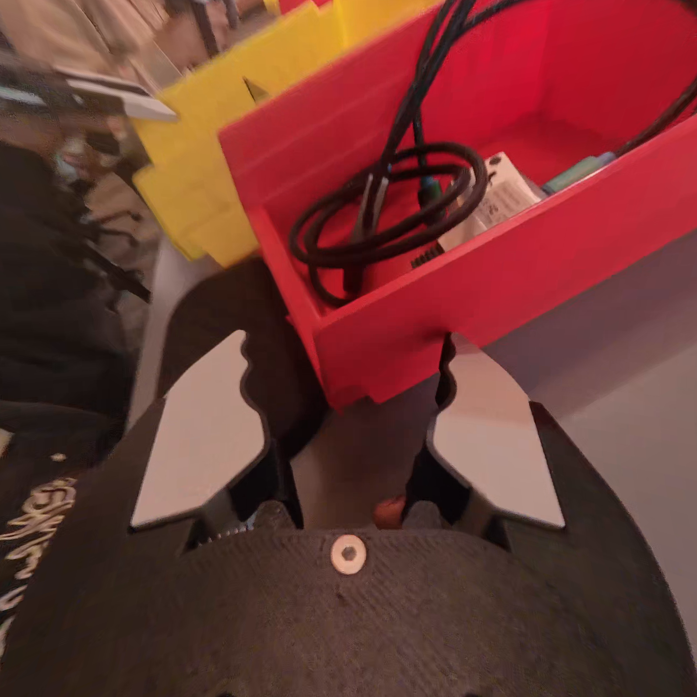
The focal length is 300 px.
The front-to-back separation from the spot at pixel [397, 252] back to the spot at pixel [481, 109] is 4.1 inches.
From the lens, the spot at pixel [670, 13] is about 6.9 inches away.
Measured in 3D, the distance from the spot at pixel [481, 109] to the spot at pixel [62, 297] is 17.1 inches.
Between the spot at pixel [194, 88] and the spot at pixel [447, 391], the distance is 17.4 inches.
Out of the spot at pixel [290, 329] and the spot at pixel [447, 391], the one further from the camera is the spot at pixel [290, 329].
